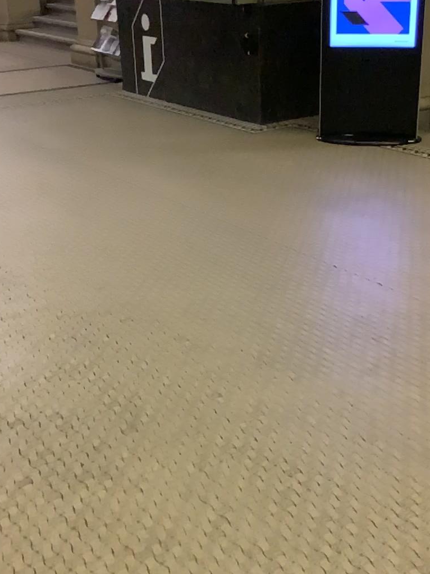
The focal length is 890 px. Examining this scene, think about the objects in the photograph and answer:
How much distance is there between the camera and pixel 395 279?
4.11 metres

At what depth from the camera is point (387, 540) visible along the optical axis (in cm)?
230

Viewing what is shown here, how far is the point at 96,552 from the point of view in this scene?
2.29 meters

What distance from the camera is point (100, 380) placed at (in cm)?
323

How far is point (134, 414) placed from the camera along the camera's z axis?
299cm

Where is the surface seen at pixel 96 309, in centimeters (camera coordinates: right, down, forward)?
(-51, 10, 387)

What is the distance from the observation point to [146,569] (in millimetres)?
2221

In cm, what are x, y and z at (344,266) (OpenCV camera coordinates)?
(62, -10, 427)

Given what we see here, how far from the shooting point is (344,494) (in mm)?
2510

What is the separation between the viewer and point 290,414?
2.96 metres

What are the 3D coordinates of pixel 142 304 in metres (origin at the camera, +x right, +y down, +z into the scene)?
(-0.31, 0.08, 3.90)

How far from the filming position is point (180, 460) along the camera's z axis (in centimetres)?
271
